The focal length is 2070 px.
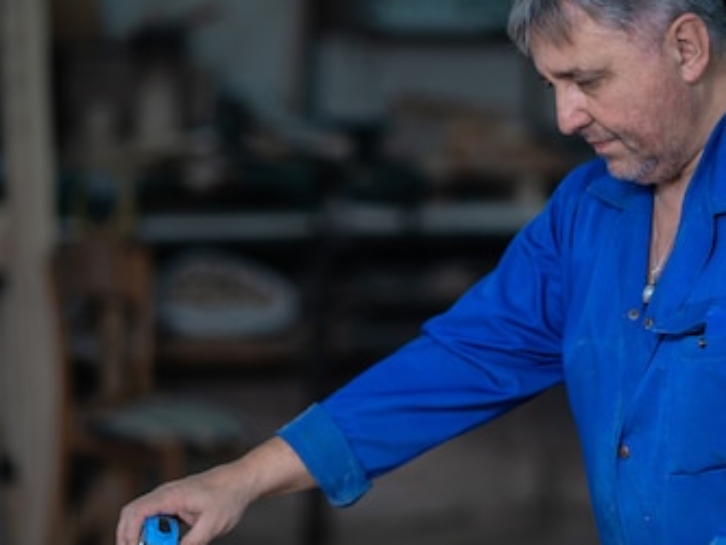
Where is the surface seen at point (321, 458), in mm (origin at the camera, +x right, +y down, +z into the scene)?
(-56, 252, 2806)

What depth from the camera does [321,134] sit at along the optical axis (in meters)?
7.97

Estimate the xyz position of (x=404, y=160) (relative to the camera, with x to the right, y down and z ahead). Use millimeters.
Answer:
(169, -458, 8472)

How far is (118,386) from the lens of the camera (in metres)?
6.10

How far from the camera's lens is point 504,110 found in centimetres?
913

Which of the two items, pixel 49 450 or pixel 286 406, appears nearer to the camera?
pixel 49 450

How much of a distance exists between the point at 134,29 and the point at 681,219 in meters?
6.31

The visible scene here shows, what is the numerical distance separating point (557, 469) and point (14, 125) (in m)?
2.77

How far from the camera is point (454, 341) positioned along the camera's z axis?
9.46 ft

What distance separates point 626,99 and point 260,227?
5971 millimetres

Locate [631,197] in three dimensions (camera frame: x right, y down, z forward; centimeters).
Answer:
(35, -10, 270)

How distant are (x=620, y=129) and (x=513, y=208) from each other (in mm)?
6027

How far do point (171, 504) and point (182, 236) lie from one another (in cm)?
572

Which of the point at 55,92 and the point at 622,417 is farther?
the point at 55,92

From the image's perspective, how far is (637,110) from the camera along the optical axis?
8.01 ft

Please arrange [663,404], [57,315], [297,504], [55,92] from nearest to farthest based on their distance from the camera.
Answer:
[663,404]
[57,315]
[297,504]
[55,92]

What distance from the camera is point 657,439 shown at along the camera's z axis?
2498mm

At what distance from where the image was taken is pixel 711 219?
2.49 meters

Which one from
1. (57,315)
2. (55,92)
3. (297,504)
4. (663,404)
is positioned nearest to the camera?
(663,404)

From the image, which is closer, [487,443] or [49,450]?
[49,450]

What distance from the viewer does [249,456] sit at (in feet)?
9.10

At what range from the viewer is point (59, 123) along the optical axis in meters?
8.32

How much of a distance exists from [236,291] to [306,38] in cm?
135
